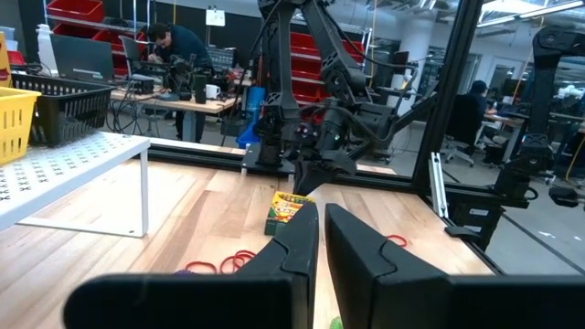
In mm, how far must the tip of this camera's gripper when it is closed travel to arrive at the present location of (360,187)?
600

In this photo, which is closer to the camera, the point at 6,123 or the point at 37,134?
the point at 6,123

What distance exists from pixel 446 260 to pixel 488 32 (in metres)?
4.710

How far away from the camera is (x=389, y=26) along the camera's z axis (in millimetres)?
3994

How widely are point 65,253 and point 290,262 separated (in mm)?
403

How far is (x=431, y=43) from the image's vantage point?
4.006 m

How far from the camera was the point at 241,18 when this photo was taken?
12.203 ft

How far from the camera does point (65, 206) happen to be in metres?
0.444

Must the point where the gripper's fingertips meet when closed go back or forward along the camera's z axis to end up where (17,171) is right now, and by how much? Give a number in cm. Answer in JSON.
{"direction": "forward", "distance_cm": 12.3}

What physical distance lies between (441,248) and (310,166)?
10.09 inches

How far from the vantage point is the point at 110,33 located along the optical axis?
347.0 centimetres

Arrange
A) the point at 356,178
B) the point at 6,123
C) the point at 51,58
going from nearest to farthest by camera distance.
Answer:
the point at 6,123 → the point at 356,178 → the point at 51,58

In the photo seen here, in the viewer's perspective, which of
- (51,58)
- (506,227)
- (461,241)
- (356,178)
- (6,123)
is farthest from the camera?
(506,227)

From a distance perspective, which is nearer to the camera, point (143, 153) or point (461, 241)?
point (143, 153)

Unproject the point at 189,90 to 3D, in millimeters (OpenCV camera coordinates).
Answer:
(-716, -518, 2005)

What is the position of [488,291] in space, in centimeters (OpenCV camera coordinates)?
(2.3, 1.5, 3.5)

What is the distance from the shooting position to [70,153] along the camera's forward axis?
0.282m

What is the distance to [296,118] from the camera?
637 mm

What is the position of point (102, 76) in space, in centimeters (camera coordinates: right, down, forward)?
(-132.0, -62.4, 201.4)

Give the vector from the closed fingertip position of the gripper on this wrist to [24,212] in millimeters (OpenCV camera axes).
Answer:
(-191, 11, 86)

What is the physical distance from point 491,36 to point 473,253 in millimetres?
4660

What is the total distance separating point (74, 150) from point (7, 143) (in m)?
0.057

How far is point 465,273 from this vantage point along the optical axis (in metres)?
0.423

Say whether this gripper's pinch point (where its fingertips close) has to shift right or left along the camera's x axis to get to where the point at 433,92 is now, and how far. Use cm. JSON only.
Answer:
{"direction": "right", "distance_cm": 28.6}

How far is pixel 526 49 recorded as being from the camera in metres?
3.929

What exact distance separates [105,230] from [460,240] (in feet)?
1.845

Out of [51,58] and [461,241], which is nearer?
[461,241]
